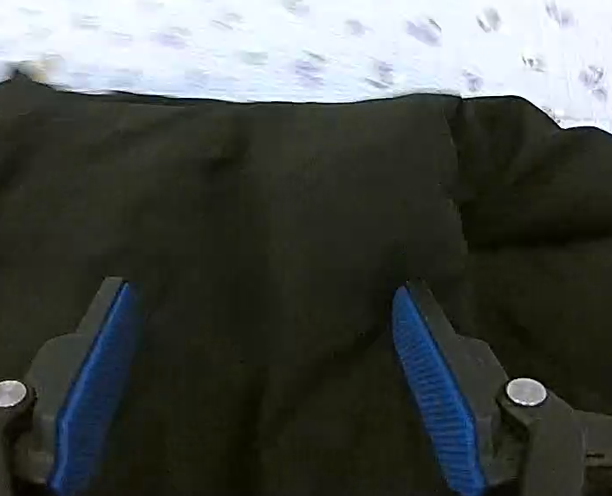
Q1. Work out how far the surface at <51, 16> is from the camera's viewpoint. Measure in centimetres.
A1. 34 cm

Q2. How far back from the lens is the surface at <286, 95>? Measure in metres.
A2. 0.28 m

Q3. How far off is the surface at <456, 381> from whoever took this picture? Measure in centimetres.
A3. 9 cm

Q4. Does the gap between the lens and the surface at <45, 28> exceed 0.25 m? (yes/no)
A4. yes

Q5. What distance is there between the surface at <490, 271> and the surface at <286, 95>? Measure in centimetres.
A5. 16 cm

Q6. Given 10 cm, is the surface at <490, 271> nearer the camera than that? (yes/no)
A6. no

